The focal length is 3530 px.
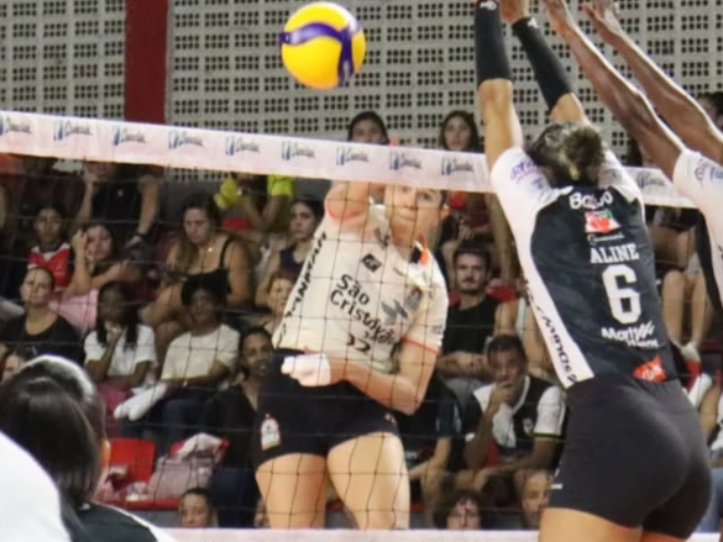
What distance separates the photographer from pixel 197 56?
2215 cm

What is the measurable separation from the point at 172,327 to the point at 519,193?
816cm

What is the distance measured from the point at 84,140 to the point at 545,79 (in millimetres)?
1970

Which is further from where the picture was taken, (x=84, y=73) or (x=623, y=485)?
(x=84, y=73)

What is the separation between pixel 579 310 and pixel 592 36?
11659mm

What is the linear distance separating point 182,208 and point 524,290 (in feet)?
8.45

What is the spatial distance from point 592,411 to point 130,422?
25.6 ft

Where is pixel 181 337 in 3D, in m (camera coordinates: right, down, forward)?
(-0.93, 0.34, 18.22)

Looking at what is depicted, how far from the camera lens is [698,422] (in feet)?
32.9

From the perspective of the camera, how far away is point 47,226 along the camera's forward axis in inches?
739

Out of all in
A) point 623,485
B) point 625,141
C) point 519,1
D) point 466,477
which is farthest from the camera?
point 625,141

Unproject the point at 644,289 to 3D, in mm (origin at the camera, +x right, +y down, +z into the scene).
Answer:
(800, 52, 9991)

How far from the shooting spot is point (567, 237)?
9.93 meters

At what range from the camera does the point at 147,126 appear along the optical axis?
40.3 feet

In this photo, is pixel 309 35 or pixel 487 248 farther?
pixel 487 248

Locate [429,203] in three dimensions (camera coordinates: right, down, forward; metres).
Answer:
(0.24, -0.24, 12.31)

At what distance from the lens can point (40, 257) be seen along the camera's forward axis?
18.8 metres

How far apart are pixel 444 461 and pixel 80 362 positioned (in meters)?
2.32

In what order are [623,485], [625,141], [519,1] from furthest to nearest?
[625,141] > [519,1] > [623,485]

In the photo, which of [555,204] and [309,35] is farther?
[309,35]

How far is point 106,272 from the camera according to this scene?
61.0 ft

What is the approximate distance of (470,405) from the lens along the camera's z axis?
56.9ft

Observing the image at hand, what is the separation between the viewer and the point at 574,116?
1064cm
